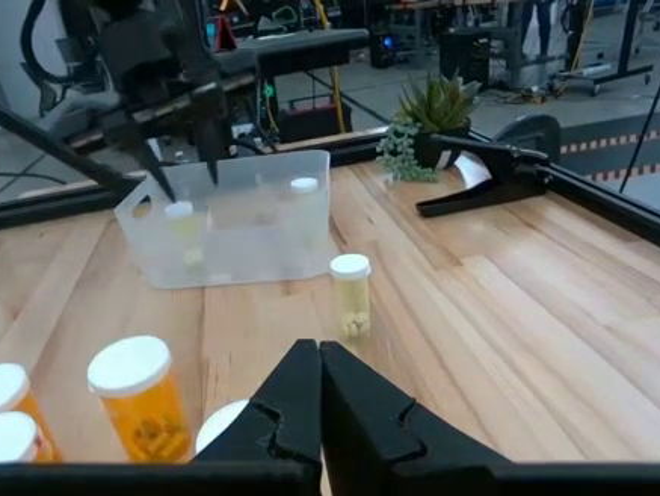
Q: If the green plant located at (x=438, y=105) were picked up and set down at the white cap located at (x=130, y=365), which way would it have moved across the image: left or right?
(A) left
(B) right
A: A
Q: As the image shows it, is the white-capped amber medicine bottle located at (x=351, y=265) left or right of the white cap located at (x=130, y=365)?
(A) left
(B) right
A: B
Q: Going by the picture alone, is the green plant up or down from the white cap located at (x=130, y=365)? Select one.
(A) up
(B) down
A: A
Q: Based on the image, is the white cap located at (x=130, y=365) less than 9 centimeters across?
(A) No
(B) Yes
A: B
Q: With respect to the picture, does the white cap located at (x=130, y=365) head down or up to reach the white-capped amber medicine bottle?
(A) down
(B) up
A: B
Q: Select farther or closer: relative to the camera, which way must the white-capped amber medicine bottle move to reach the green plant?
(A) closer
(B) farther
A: B
